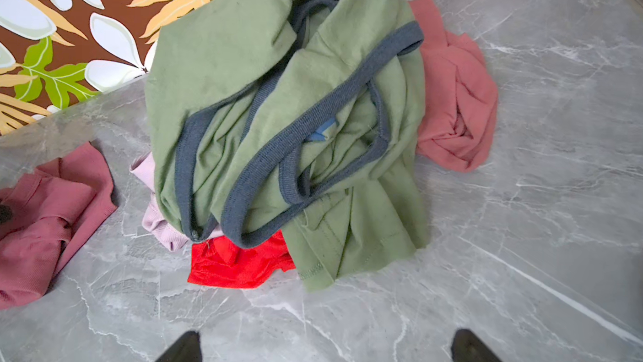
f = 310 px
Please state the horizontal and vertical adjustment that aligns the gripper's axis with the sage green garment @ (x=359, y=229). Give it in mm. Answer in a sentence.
You'd move 33 mm to the right and 73 mm down.
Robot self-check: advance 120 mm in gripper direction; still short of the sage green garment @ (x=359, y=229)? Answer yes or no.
yes
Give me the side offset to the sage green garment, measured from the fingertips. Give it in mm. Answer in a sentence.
My estimate is 33 mm to the right.
